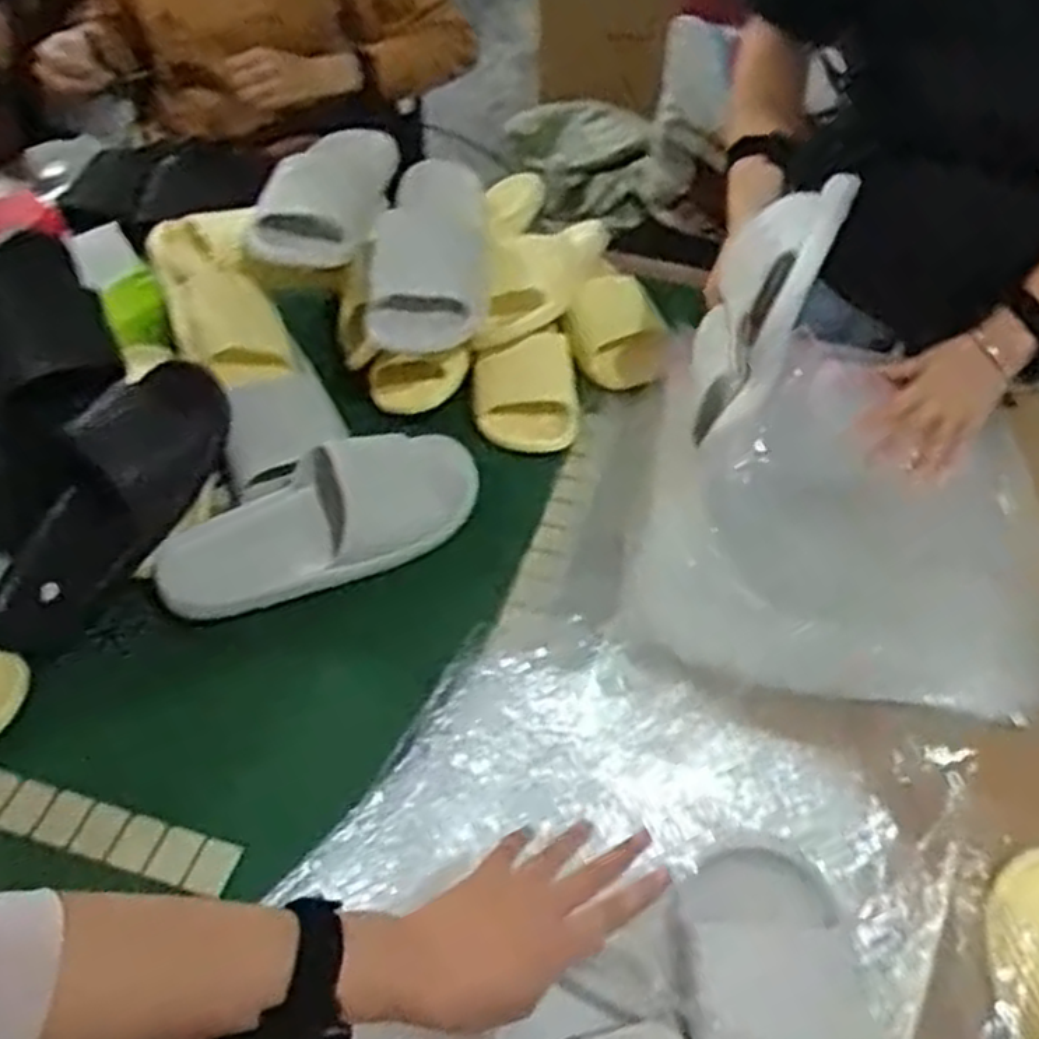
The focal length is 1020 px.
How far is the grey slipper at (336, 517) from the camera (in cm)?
89.5
